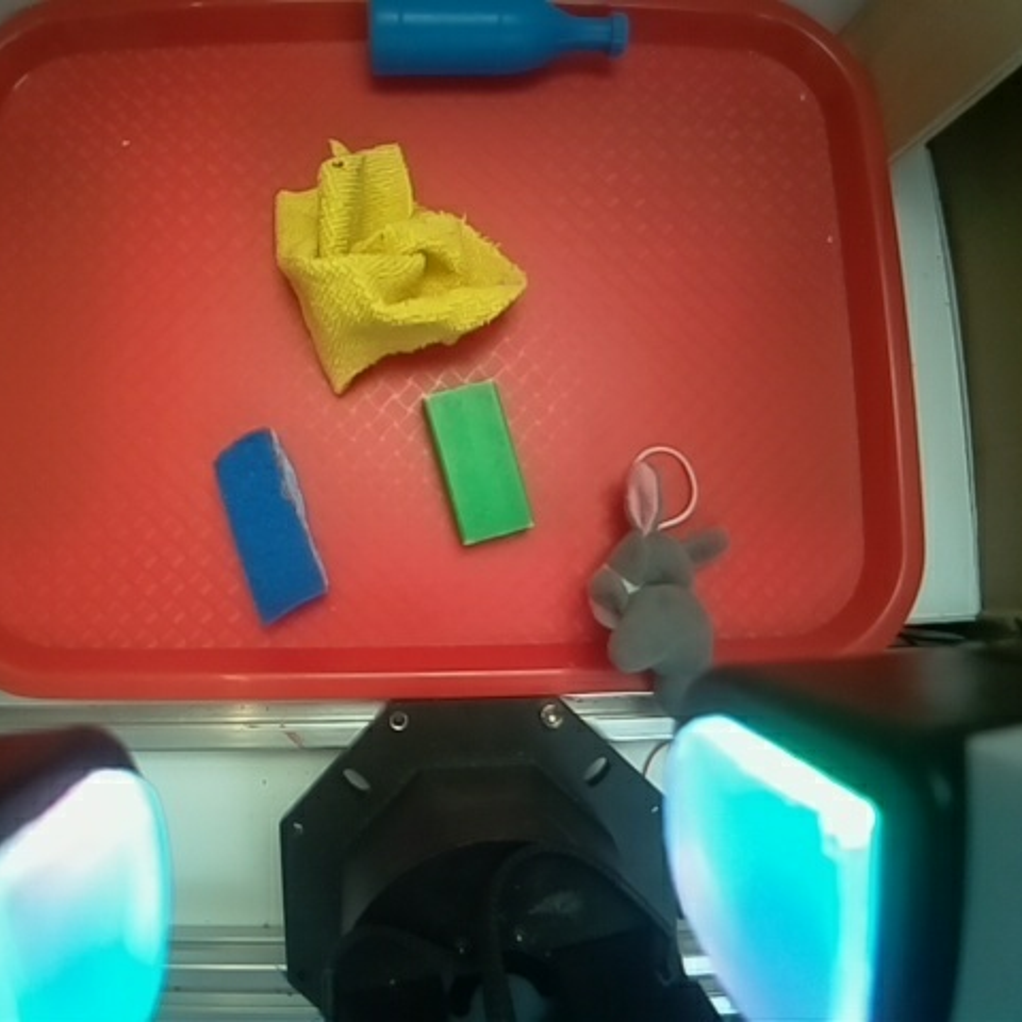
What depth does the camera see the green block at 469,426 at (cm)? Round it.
about 28 centimeters
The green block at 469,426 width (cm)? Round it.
about 3 centimeters
